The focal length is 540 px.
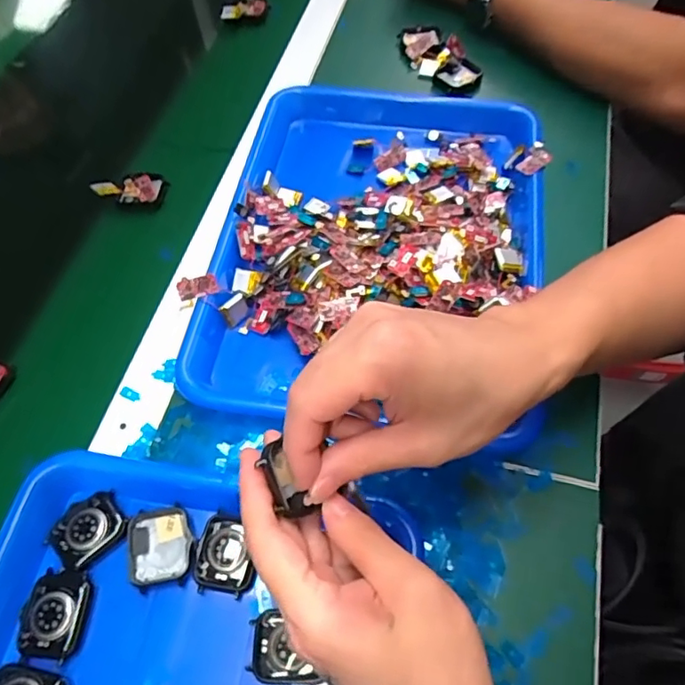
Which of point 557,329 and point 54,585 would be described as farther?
point 54,585

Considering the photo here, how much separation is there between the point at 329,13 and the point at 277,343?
126.9 cm

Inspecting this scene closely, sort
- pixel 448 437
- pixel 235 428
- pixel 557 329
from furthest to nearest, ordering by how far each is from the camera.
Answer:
pixel 235 428 > pixel 557 329 > pixel 448 437

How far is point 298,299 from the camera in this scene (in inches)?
15.44

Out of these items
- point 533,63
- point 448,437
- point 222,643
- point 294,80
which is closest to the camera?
point 448,437

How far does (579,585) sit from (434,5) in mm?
585

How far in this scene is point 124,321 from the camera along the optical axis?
449 mm

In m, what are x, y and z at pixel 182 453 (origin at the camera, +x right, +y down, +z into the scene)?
(-0.110, 0.076, 0.372)

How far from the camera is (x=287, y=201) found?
47.1cm

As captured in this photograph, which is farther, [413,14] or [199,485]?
[413,14]

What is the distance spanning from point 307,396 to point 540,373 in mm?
111

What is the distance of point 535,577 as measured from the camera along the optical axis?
1.097 ft

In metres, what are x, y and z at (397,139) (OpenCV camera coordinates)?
(0.049, -0.183, 0.490)

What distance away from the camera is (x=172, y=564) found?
0.329 m

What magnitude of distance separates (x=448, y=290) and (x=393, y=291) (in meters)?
0.039

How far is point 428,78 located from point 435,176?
0.151m

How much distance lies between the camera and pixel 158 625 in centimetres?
31.6

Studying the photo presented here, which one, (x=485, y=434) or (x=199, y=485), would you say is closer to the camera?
(x=485, y=434)

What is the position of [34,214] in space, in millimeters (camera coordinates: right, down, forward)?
(-657, -272, 1152)

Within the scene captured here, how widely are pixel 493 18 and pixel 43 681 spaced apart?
0.667 metres

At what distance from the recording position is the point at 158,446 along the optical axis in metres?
0.375

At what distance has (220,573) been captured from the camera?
0.322 m

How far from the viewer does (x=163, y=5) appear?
113.3cm
